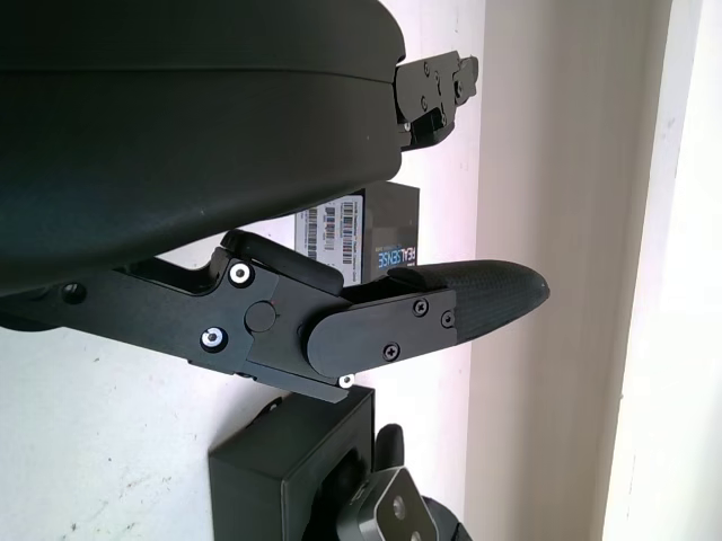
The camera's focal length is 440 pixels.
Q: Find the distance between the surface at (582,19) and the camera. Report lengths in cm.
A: 29.6 cm
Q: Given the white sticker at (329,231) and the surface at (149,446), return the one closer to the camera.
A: the surface at (149,446)
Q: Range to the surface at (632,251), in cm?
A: 30.0 cm
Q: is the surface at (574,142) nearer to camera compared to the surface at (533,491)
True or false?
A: true
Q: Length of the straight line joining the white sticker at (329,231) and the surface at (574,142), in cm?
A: 24.6 cm
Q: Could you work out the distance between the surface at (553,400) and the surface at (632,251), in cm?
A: 13.0 cm
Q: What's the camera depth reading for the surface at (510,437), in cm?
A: 37.1 cm
